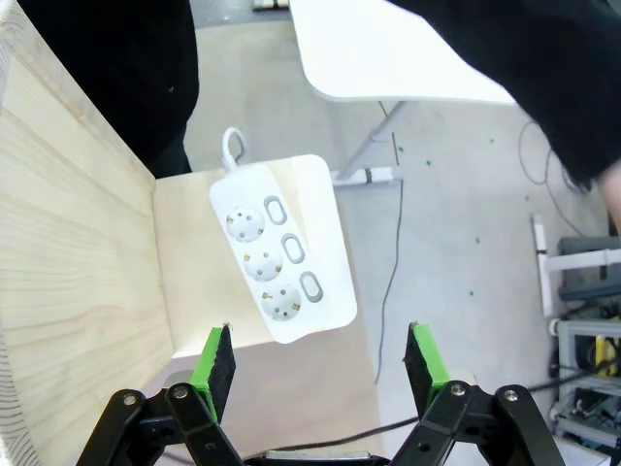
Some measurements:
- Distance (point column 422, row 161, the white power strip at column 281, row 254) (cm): 131.3
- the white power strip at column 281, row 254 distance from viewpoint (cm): 33.7
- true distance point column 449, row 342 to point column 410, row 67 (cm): 122.5
